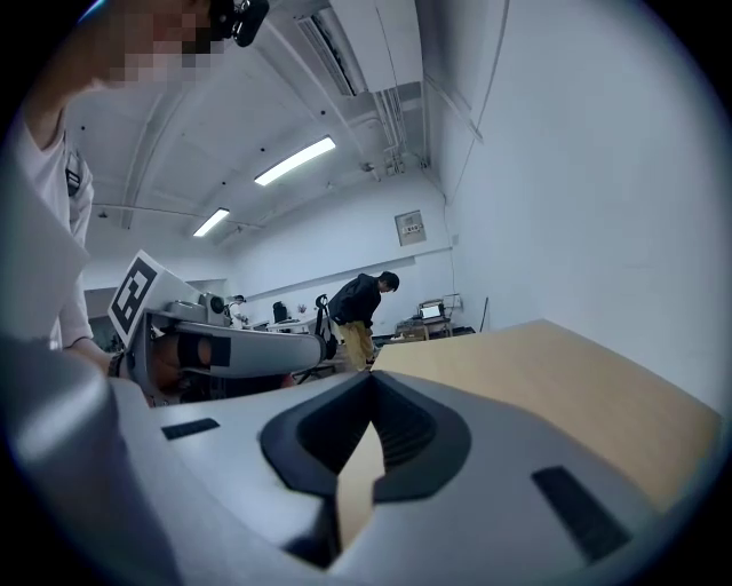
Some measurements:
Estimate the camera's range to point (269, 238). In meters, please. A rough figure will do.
About 3.79 meters.
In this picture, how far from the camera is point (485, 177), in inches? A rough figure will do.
About 44 inches.
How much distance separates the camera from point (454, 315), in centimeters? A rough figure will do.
About 288 centimeters.
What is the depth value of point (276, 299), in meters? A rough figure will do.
About 4.06 meters.
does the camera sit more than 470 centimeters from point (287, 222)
No.
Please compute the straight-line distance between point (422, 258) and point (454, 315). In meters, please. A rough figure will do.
About 1.17 meters.
